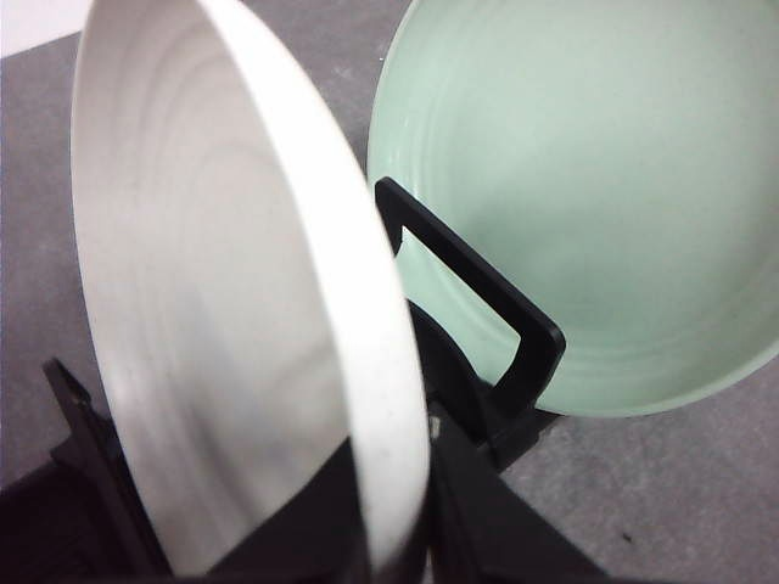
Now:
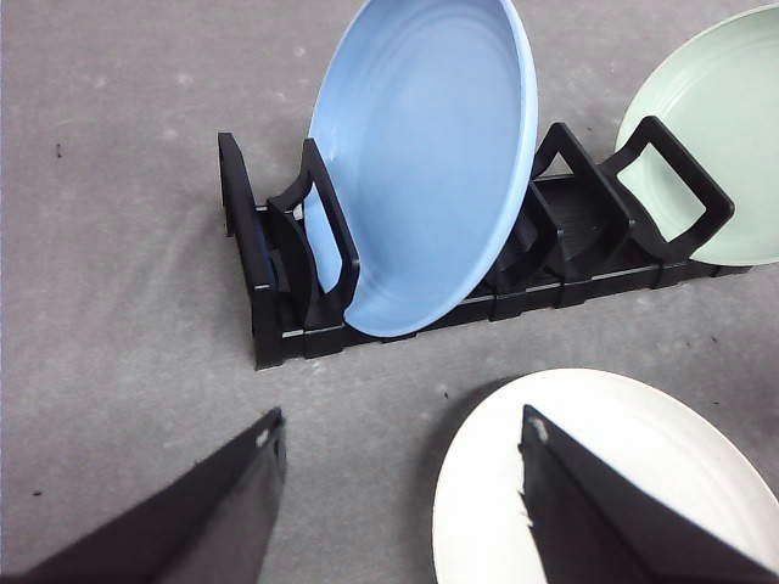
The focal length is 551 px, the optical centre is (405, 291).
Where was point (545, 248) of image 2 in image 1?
out of view
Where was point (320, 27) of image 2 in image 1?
out of view
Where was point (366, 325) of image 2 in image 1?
out of view
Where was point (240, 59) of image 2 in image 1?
out of view
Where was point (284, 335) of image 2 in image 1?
out of view
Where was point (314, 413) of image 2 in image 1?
out of view
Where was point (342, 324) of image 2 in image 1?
out of view
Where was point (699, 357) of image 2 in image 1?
out of view
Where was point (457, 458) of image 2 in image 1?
out of view
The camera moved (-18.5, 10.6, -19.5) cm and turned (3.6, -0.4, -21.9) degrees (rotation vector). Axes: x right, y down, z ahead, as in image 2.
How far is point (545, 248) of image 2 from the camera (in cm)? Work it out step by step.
Same point in image 1: out of view, so can't triangulate
Depth by eye ≈ 35.1 cm
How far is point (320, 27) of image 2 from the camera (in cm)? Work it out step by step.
Same point in image 1: out of view, so can't triangulate
Depth by eye ≈ 57.7 cm
